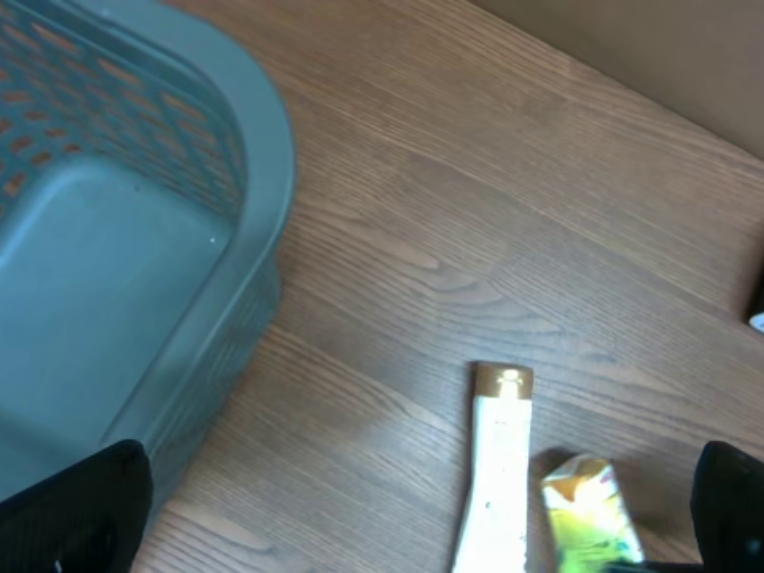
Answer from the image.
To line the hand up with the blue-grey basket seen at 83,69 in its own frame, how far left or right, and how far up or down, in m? It's 0.171 meters to the left and 0.058 meters up in the gripper's frame.
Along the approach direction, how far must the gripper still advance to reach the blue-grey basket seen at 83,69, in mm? About 218 millimeters, forward only.
